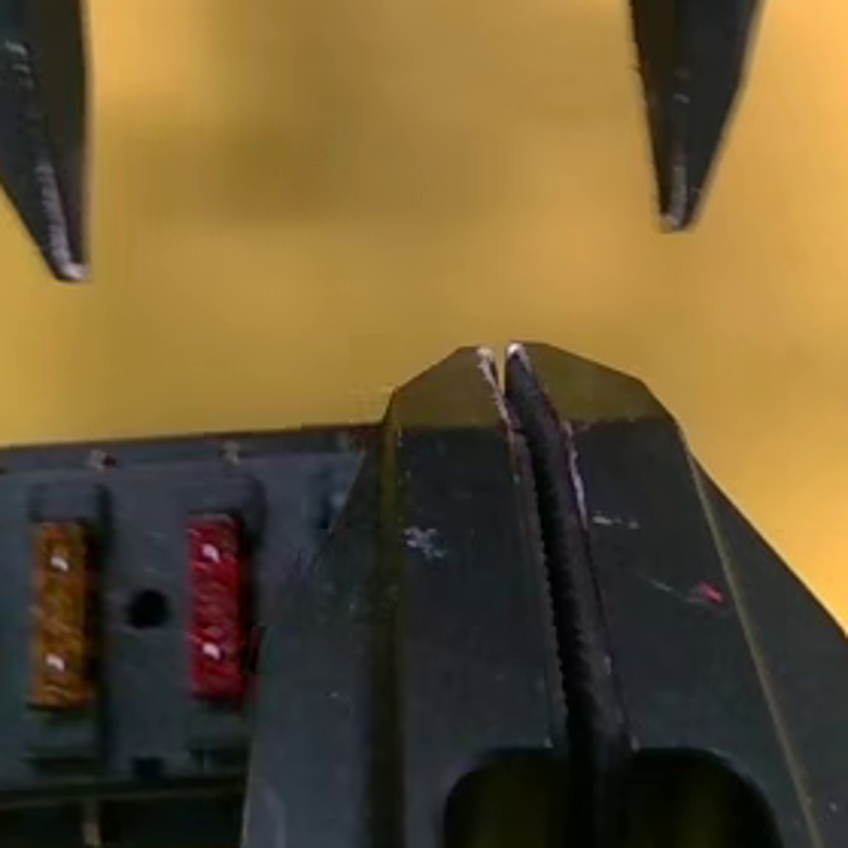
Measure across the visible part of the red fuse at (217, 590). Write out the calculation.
Actual span ≈ 2.1 cm
Endpoints: (217, 515), (217, 697)
Span in pixels = 697 - 515 = 182 px
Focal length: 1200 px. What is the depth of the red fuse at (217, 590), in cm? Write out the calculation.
Depth = focal length · actual span / span in pixels = 1200 · 2.1 / 182 = 13.8 cm
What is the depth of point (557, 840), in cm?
6.1
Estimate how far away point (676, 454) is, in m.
0.076
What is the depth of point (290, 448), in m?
0.152
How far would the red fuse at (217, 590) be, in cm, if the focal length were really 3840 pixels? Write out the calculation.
Depth = focal length · actual span / span in pixels = 3840 · 2.1 / 182 = 44.3 cm
